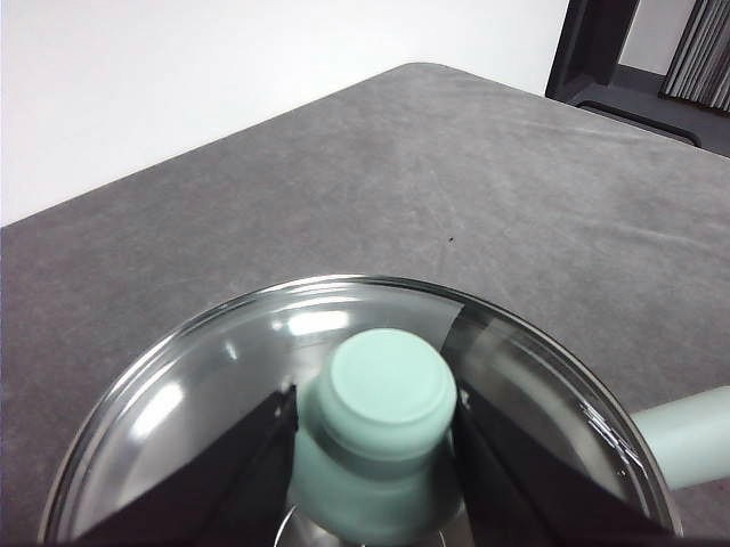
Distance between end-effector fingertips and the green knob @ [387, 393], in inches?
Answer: About 0.6 in.
